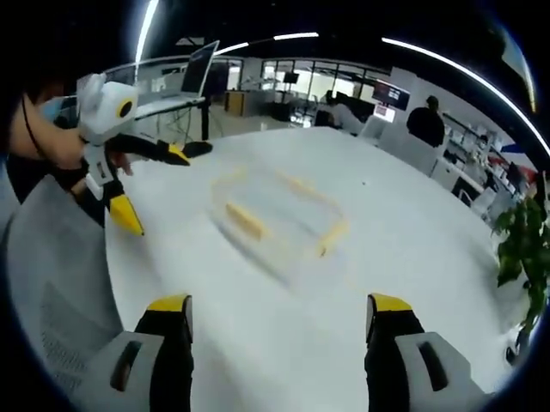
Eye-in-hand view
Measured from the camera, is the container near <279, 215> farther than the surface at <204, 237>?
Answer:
yes
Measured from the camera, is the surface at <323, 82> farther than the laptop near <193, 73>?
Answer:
yes
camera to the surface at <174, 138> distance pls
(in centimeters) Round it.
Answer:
84 cm
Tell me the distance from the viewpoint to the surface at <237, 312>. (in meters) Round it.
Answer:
0.18 m
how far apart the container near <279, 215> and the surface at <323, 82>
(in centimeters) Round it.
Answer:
563 cm
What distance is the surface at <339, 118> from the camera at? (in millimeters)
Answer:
2096 mm
